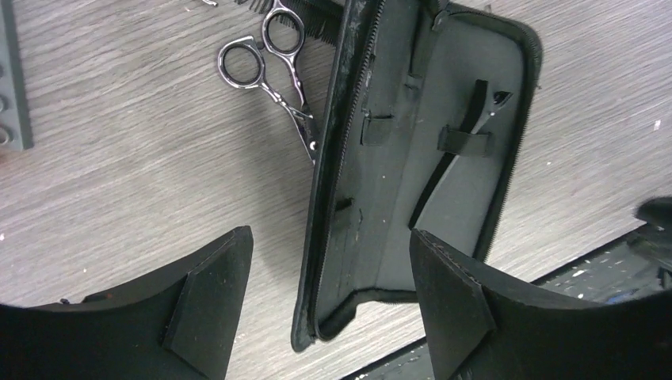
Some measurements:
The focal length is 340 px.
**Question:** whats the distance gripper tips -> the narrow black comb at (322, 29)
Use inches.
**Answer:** 5.1 in.

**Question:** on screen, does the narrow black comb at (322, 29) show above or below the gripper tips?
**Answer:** Above.

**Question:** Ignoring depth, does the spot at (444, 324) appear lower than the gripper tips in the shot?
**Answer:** Yes.

